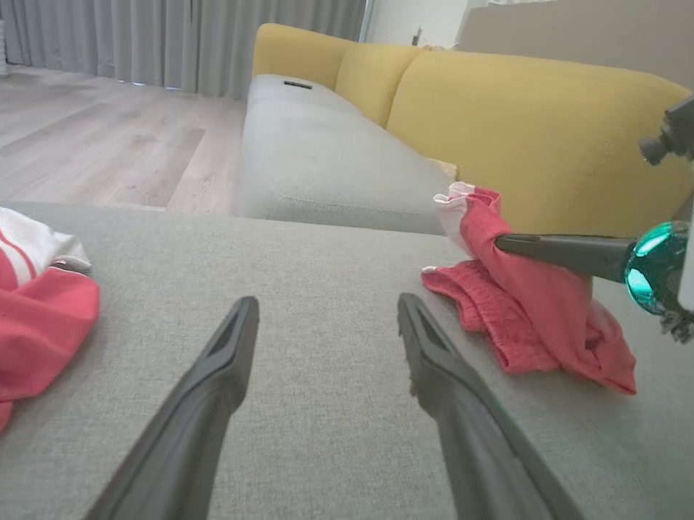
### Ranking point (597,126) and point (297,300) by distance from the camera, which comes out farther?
Point (597,126).

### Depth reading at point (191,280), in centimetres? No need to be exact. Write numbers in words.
Twenty-nine centimetres.

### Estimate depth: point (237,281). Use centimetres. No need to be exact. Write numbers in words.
Thirty-one centimetres.

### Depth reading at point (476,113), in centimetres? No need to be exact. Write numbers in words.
One hundred four centimetres.

